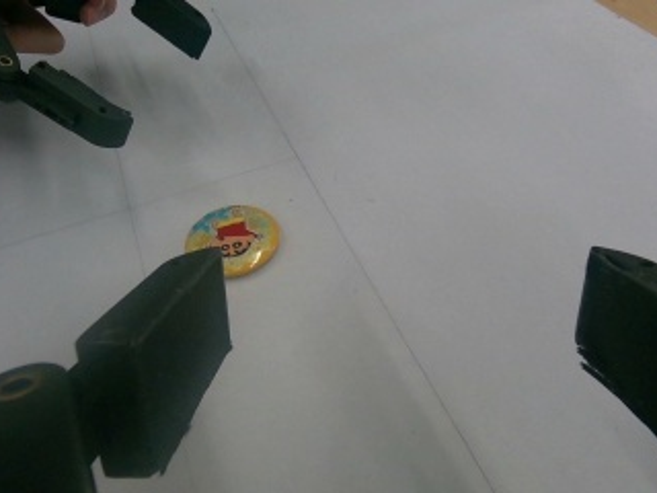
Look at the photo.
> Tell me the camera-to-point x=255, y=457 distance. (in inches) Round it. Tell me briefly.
Point x=255, y=457 sits about 6 inches away.
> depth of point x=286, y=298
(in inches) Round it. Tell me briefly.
8 inches, roughly.
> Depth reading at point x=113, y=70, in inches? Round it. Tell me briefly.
Close to 12 inches.
